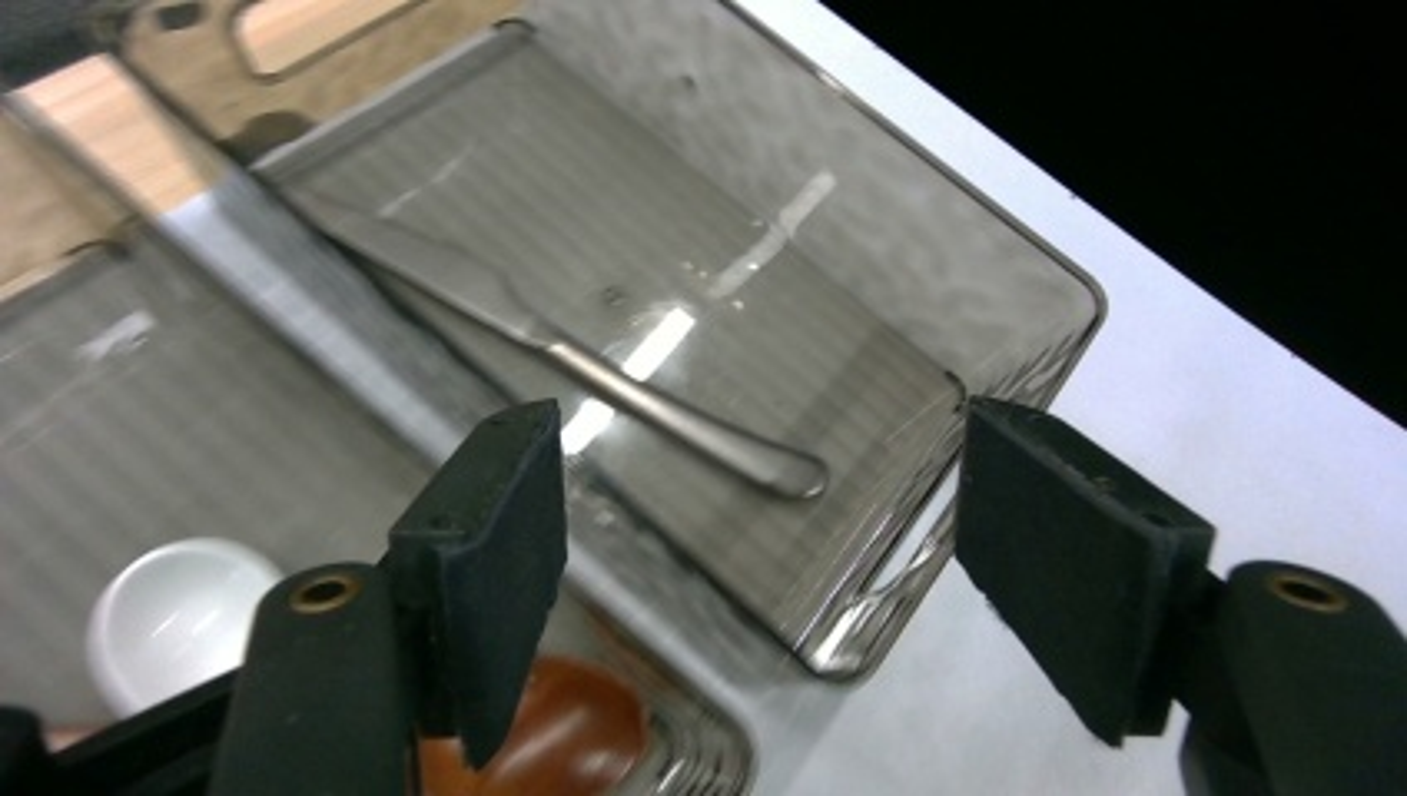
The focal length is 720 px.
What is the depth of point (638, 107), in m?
0.307
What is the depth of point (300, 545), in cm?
21.7
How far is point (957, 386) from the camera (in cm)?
29.0
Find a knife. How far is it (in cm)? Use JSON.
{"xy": [436, 266], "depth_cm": 26.0}
